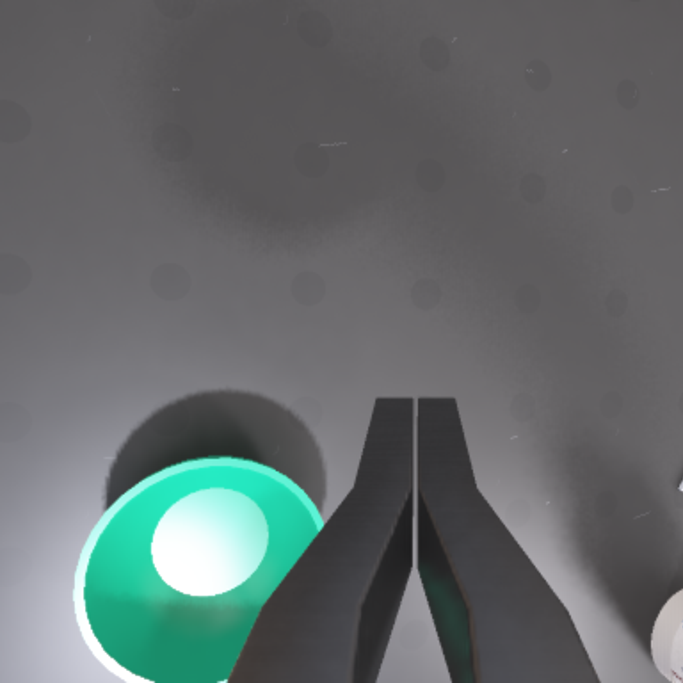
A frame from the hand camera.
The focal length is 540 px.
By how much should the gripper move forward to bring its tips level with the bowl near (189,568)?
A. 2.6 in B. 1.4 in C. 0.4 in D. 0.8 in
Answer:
A. 2.6 in
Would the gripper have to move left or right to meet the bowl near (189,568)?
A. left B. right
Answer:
A. left
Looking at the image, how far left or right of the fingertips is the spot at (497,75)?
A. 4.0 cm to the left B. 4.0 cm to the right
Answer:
B. 4.0 cm to the right
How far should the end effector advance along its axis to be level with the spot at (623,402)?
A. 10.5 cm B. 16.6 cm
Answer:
B. 16.6 cm
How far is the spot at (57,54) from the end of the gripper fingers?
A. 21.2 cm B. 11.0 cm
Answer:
A. 21.2 cm
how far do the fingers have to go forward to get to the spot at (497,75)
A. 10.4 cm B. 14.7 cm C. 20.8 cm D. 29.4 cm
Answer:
C. 20.8 cm
